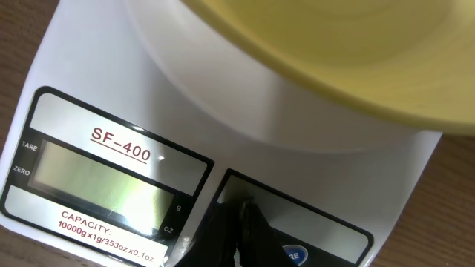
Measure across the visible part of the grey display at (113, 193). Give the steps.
Physical size ≈ 5.1 cm
Edge pixels: (39, 161), (164, 216)
Size in pixels = √((164 - 39)² + (216 - 161)²) = 137 px
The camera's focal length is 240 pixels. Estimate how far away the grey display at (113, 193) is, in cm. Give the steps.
Distance from the camera = focal length × physical size / size in pixels = 240 × 5.1 / 137 = 8.9 cm
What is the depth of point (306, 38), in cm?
8.6
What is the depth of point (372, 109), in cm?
8.1
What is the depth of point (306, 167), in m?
0.09
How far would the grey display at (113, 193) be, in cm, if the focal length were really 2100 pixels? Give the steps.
Distance from the camera = focal length × physical size / size in pixels = 2100 × 5.1 / 137 = 78.2 cm
